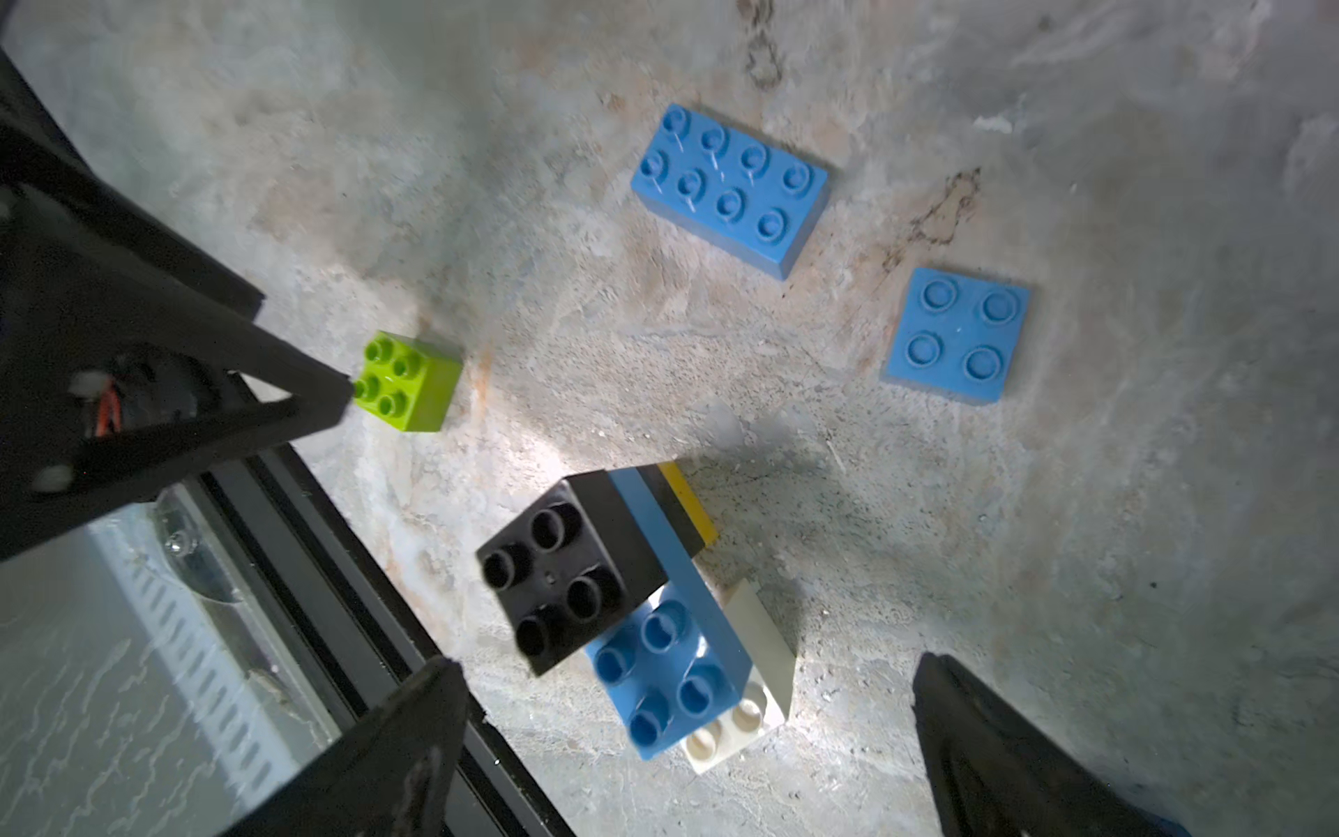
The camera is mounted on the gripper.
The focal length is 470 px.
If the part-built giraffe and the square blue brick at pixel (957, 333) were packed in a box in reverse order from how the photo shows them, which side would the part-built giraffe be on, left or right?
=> right
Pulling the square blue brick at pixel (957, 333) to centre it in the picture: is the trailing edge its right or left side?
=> right
